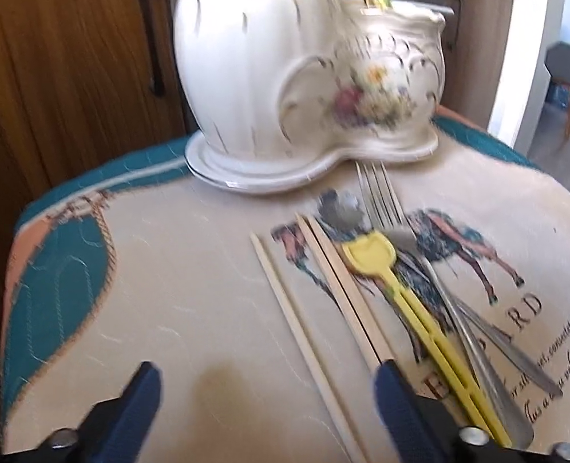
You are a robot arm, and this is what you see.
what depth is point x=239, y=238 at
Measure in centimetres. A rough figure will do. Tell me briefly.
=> Point x=239, y=238 has a depth from the camera of 19 centimetres.
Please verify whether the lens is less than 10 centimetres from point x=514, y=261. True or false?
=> false
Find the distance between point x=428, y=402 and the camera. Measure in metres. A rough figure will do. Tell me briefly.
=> The estimated depth of point x=428, y=402 from the camera is 0.08 metres.
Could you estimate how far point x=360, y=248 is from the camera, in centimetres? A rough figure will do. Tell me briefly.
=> From where the picture was taken, point x=360, y=248 is about 18 centimetres away.
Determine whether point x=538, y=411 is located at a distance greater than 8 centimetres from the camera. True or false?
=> true
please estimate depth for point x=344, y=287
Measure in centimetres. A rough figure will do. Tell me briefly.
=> In camera coordinates, point x=344, y=287 has a depth of 17 centimetres.
